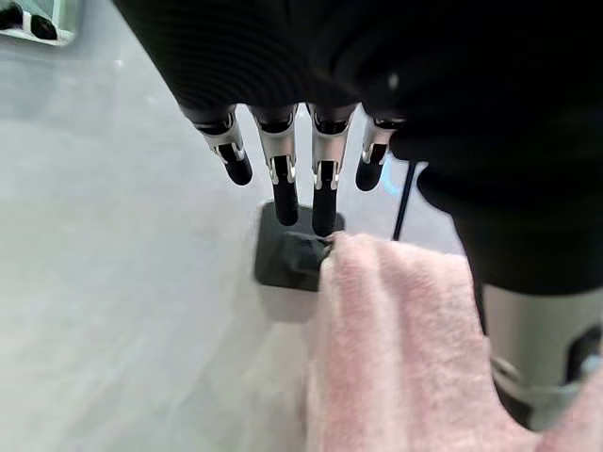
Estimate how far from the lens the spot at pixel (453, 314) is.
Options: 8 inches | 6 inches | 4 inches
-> 8 inches
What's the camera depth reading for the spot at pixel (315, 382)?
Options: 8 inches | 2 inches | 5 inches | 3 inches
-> 8 inches
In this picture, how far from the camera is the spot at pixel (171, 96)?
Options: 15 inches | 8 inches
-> 8 inches
